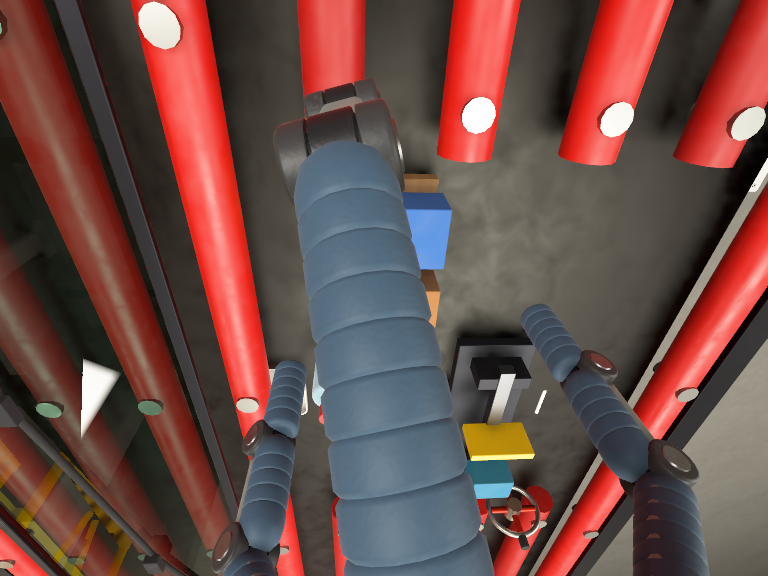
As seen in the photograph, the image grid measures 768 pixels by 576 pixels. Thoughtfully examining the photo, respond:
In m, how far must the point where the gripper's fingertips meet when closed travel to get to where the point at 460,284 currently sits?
0.489

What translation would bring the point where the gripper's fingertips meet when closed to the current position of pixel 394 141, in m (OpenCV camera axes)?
(-0.004, -0.019, -0.120)

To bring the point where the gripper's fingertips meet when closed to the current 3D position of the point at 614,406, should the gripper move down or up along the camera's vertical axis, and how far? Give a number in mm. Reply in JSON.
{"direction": "down", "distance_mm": 43}

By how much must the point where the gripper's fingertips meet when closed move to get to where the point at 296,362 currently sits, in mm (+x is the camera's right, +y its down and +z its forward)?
(-49, 39, 18)

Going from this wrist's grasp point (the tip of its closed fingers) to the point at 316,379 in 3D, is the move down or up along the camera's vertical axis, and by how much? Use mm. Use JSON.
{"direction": "down", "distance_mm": 148}

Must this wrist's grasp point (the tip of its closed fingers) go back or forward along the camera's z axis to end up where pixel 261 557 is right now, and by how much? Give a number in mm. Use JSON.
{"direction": "back", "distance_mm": 50}

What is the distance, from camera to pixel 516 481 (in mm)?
1000

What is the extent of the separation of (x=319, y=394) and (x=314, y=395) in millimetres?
11

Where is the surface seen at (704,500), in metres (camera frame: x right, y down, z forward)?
(2.357, 1.563, 2.879)

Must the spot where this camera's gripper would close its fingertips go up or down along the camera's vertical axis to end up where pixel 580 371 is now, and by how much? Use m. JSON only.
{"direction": "down", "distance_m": 0.034}

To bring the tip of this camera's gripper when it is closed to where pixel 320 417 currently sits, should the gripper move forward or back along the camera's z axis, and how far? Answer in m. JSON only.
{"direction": "forward", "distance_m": 0.407}

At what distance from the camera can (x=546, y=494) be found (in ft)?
3.104

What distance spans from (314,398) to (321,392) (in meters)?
0.020

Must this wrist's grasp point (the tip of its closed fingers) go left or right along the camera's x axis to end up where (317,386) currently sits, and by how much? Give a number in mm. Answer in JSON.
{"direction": "left", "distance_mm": 109}

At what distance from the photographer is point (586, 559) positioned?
107.7 cm

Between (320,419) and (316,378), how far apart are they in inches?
2.70

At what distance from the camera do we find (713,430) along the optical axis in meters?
2.390

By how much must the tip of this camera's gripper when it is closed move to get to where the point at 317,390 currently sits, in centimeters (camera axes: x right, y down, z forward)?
(-10.9, 16.1, 43.3)

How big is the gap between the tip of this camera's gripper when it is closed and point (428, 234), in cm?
32.7

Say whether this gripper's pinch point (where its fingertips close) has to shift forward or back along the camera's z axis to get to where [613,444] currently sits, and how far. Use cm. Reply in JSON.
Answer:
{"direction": "back", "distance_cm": 4.9}
